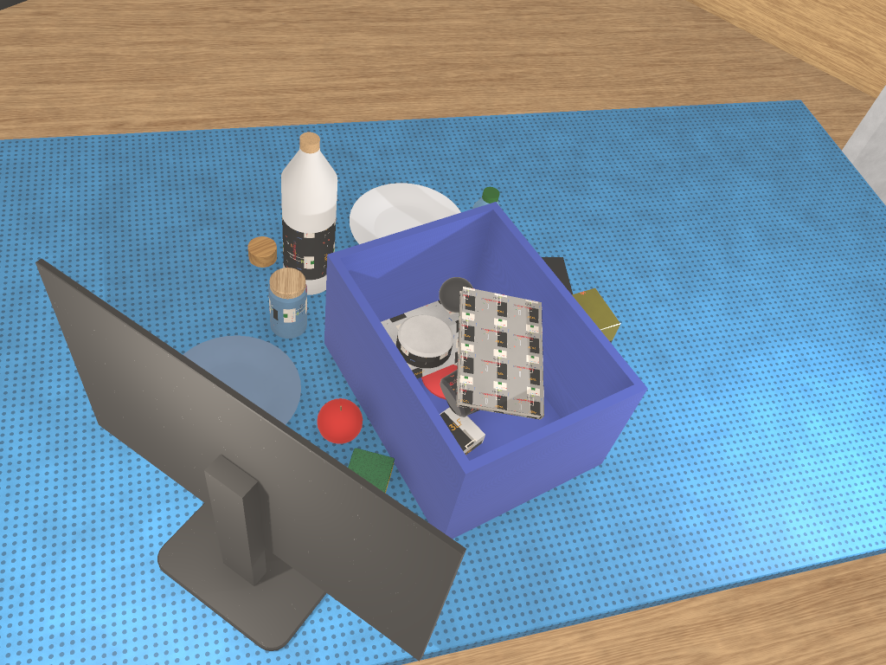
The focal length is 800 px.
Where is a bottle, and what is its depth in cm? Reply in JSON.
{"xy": [309, 212], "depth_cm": 125.4}
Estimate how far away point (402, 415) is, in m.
1.12
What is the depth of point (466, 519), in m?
1.14
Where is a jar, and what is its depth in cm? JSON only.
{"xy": [288, 303], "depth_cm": 126.8}
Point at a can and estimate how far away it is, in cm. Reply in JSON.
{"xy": [425, 341], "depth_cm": 118.8}
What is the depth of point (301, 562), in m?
0.98
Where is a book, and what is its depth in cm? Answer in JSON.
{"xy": [500, 354], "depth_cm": 114.6}
